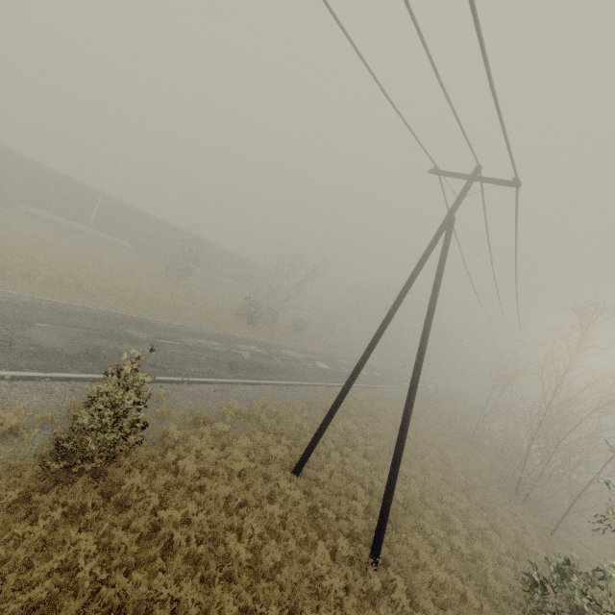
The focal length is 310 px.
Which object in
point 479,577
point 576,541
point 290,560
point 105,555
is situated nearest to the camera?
point 105,555

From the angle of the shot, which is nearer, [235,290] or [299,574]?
[299,574]

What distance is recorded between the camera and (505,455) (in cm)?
2073

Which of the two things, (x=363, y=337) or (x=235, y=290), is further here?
(x=363, y=337)

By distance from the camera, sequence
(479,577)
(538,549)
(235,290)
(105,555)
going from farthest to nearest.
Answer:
(235,290)
(538,549)
(479,577)
(105,555)

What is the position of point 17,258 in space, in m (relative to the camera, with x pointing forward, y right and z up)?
(18.39, -17.33, 2.90)

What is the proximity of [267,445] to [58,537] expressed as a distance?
7214mm

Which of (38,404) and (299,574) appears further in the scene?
(38,404)

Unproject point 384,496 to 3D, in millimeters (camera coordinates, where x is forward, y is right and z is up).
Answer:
(9000, 2264, -5527)

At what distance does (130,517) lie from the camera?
6.42 metres

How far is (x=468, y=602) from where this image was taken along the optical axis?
9.41m

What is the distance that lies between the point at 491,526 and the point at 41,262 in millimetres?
29450

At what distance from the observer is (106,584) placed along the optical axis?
5.76m

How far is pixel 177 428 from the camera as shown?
10.9 m

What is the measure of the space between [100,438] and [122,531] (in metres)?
1.97

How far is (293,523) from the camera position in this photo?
8.58 meters

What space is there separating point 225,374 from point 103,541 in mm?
10332

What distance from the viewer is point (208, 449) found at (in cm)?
1001

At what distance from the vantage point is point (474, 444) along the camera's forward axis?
26.8m

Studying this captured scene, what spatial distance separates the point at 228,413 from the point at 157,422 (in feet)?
9.78
